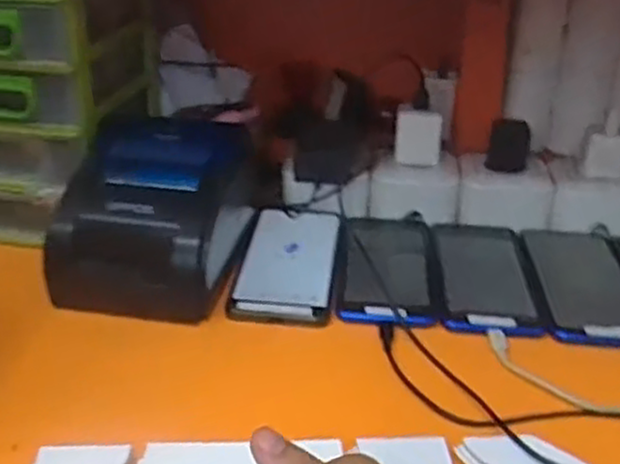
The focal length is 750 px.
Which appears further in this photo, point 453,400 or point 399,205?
point 399,205

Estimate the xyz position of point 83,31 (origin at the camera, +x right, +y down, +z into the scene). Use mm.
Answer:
(-178, -158, 577)

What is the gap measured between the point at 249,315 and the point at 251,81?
1.133 feet

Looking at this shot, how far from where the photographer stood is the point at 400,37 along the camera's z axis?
0.74 meters

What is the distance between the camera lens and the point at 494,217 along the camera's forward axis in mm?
695

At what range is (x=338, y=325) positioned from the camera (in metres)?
0.55

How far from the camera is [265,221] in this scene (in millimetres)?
678

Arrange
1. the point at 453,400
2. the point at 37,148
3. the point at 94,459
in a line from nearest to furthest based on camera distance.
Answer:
1. the point at 94,459
2. the point at 453,400
3. the point at 37,148

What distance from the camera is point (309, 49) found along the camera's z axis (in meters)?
0.78

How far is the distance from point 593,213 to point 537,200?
0.164ft

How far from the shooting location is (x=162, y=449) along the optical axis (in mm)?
418

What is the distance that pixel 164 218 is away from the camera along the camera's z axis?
1.784 ft

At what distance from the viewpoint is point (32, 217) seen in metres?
0.63

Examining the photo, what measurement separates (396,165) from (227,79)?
0.22 meters

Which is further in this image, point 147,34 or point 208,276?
point 147,34

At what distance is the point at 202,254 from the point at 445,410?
0.20 meters

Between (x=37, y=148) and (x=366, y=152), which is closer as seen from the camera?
(x=37, y=148)

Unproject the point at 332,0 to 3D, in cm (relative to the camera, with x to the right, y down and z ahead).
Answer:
(2.2, -23.1, 74.4)

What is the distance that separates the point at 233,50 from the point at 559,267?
0.41 m

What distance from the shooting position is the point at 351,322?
1.808 feet

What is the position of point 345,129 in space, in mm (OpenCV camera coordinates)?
(35, -102, 746)

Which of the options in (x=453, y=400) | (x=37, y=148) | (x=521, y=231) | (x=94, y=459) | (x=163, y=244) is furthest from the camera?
(x=521, y=231)

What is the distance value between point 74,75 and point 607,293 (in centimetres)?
44.8
